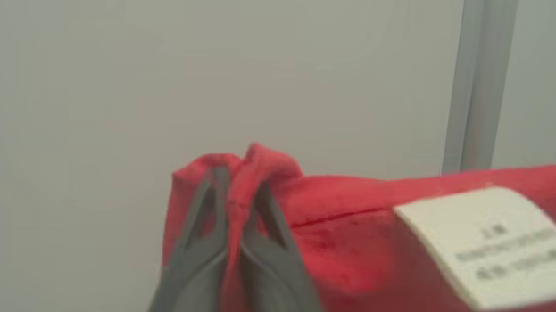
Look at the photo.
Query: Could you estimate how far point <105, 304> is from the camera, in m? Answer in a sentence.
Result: The range from the camera to point <105, 304> is 0.406 m.
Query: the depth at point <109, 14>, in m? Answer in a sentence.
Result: The camera is separated from point <109, 14> by 0.351 m.
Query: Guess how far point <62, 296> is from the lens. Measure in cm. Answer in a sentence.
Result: Along the camera's viewing axis, point <62, 296> is 38.6 cm out.
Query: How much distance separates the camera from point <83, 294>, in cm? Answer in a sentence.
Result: Seen from the camera, point <83, 294> lies at a depth of 39.5 cm.
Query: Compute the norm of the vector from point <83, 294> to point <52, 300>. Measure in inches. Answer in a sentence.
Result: The distance of point <83, 294> from point <52, 300> is about 1.1 in.
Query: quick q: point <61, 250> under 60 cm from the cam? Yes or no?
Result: Yes.
